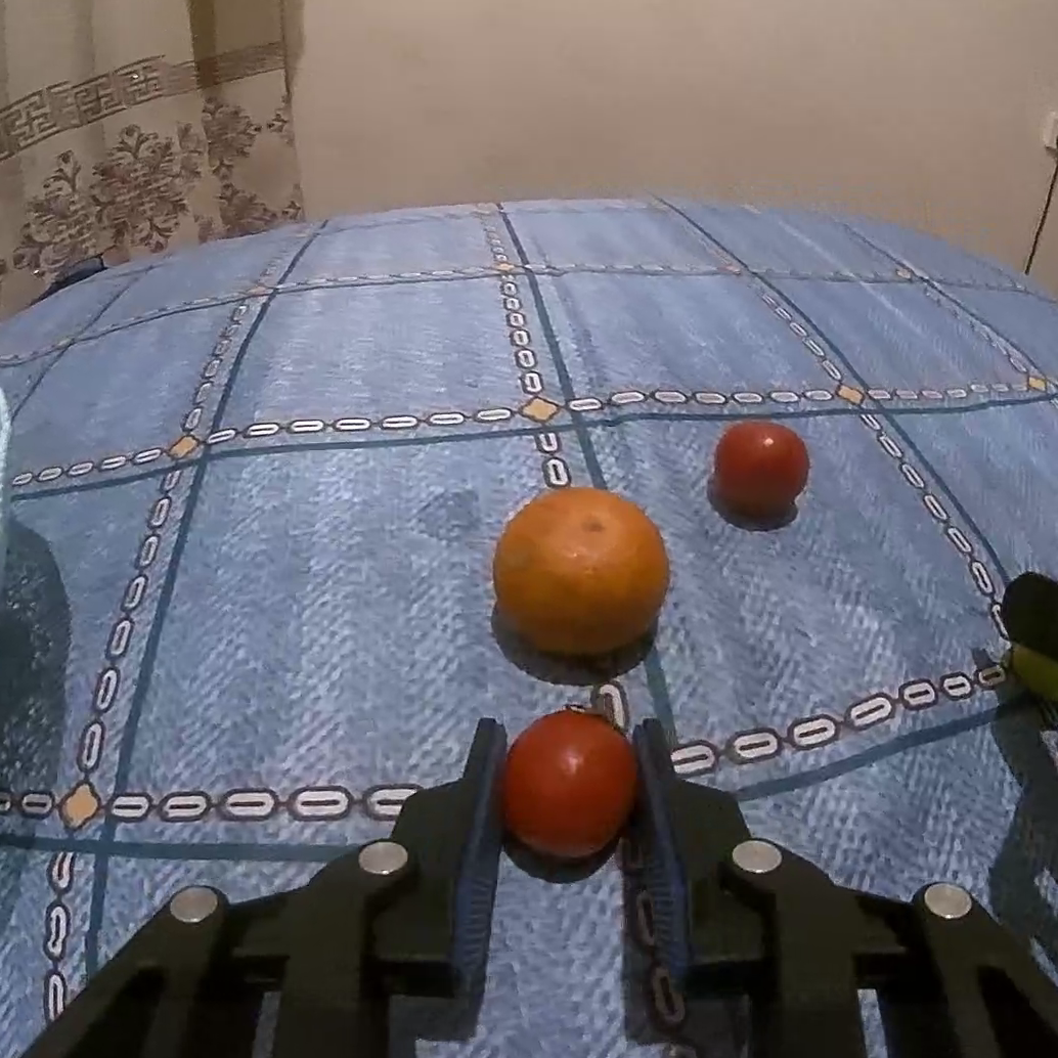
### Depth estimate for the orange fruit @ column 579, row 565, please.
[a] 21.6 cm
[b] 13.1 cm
[b] 13.1 cm

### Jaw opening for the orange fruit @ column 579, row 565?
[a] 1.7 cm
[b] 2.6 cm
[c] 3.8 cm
[c] 3.8 cm

